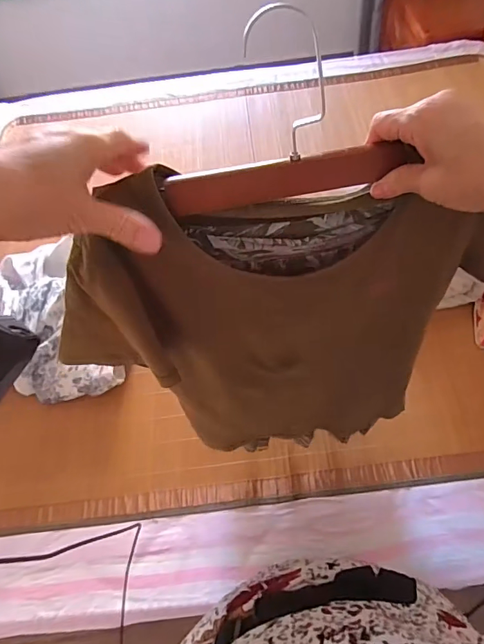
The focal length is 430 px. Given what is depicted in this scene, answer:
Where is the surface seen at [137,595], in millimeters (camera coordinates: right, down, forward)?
(-208, 549, 908)

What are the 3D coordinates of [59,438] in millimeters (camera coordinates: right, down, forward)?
(-436, 277, 1076)

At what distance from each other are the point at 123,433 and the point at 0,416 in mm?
298

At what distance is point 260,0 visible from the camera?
2093mm

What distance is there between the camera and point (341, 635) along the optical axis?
11.74 inches

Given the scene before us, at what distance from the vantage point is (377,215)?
36.5cm

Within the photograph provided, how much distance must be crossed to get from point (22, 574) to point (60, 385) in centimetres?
38.9

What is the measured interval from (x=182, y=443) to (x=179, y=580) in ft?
0.887

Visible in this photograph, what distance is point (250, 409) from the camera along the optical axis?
0.702 meters

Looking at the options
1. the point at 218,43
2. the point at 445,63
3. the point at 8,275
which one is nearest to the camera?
the point at 8,275

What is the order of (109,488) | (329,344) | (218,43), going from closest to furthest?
(329,344) → (109,488) → (218,43)

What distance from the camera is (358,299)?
454 millimetres

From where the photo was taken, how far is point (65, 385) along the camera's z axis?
107.2 centimetres

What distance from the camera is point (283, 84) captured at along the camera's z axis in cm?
160.2

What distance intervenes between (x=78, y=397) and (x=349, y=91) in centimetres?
143.4

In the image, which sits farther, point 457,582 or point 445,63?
point 445,63

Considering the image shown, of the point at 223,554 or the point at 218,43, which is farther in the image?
the point at 218,43

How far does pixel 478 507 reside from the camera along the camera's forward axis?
2.943ft

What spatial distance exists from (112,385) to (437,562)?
0.798 meters

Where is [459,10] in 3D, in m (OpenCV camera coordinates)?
(0.918, -1.317, 1.728)

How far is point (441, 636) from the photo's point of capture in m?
0.302

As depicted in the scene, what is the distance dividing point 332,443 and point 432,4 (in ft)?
6.324

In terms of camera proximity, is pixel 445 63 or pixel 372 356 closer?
pixel 372 356
